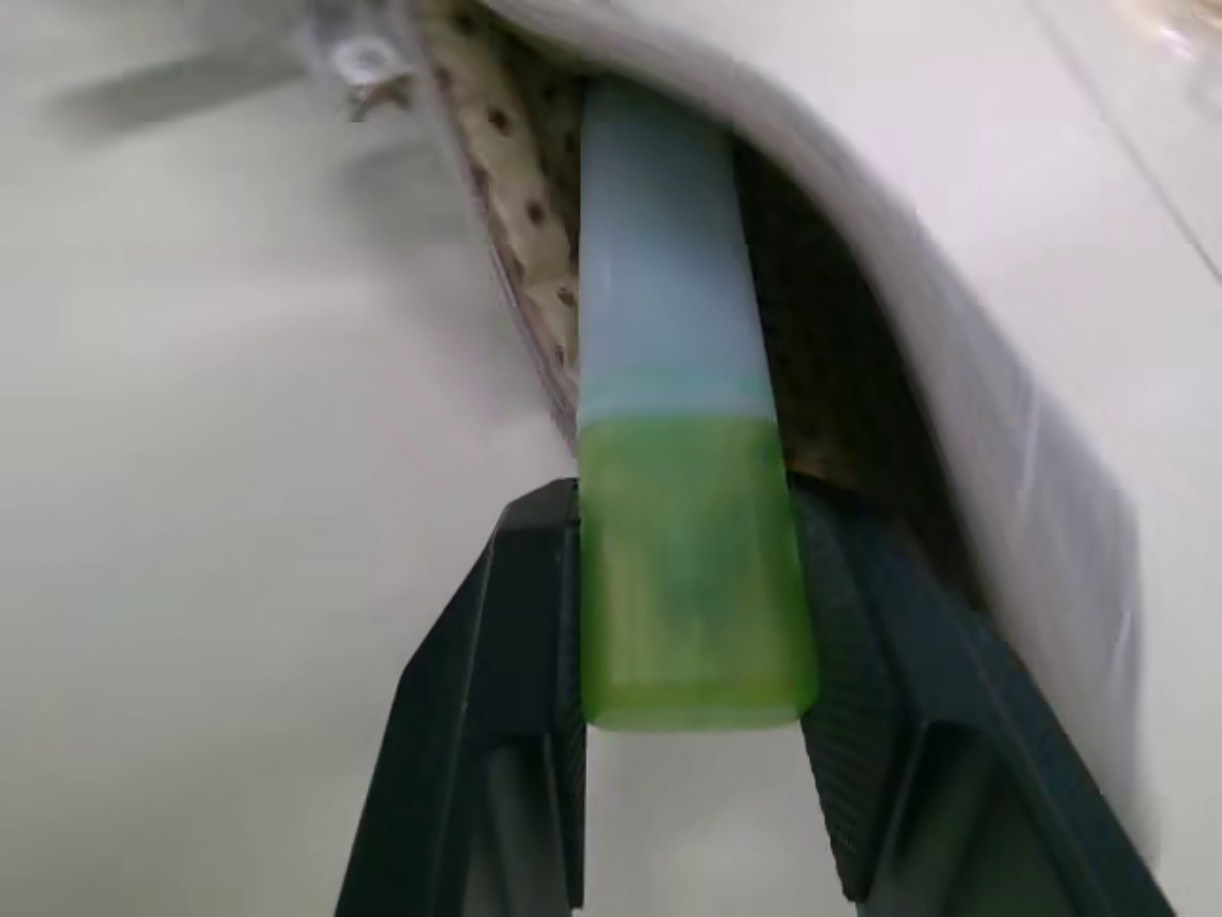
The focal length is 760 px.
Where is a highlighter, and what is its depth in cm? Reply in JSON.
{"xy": [686, 554], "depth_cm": 7.9}
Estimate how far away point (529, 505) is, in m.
0.08
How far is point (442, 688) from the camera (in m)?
0.06
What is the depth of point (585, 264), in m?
0.10
